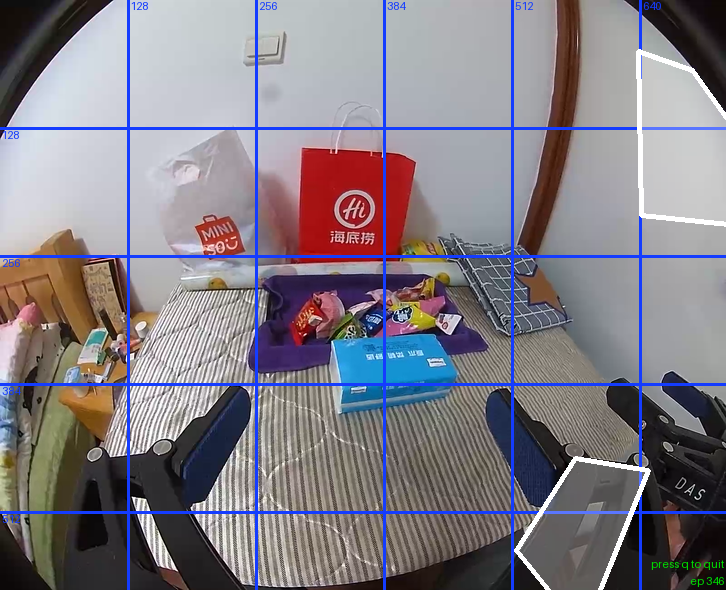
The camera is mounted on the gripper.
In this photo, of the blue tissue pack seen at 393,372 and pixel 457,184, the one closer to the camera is the blue tissue pack seen at 393,372.
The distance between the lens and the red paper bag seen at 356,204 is 55.3 cm.
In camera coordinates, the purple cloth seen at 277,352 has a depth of 37.7 cm.
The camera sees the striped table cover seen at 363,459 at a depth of 29.7 cm.
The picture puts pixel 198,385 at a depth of 34.3 cm.
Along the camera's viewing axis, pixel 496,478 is 28.1 cm out.
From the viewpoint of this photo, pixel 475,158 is 63.3 cm away.
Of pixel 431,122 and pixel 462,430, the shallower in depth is pixel 462,430.
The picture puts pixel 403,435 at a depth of 33.0 cm.
